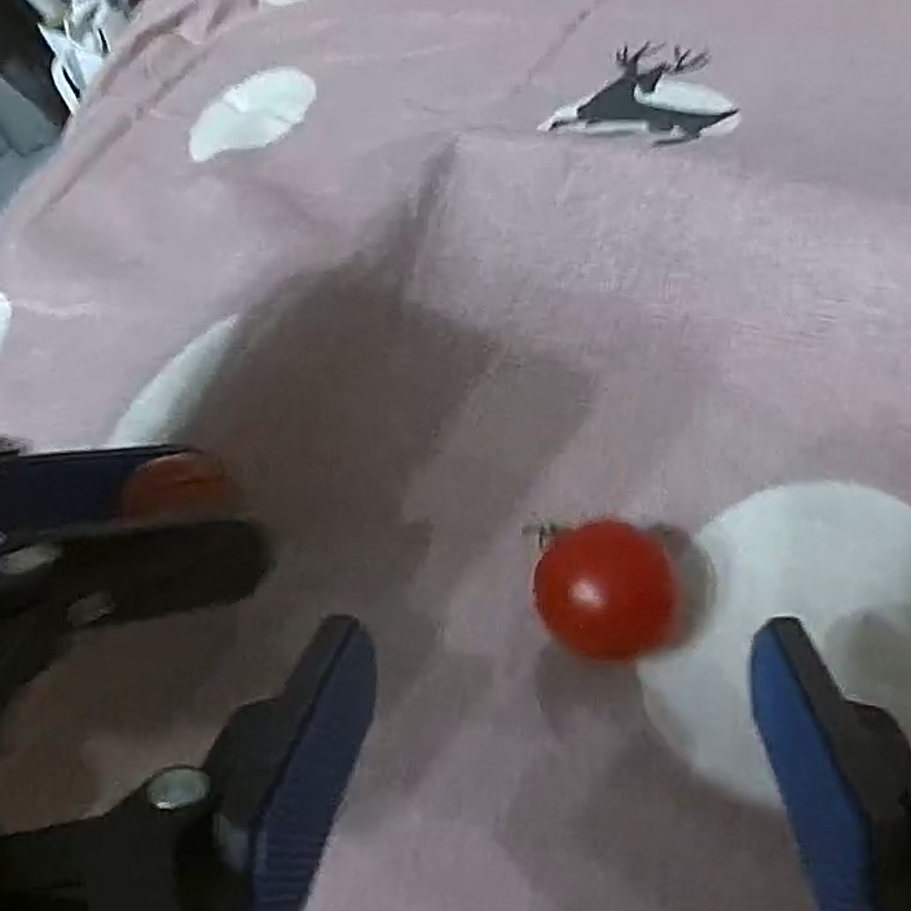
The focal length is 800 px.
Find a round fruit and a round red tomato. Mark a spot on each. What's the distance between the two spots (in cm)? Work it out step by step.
Round fruit: at (181, 483), depth ~ 15.6 cm
Round red tomato: at (606, 594), depth ~ 14.7 cm
Gap across the image ~ 9.3 cm
Depth gap = 15.6 - 14.7 = 0.9 cm
Straight-line distance = sqrt(gap across the image**2 + depth gap**2) = sqrt(9.3**2 + 0.9**2) = 9.3 cm
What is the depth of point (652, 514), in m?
0.176
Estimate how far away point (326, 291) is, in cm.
20.8
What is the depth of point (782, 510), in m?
0.169
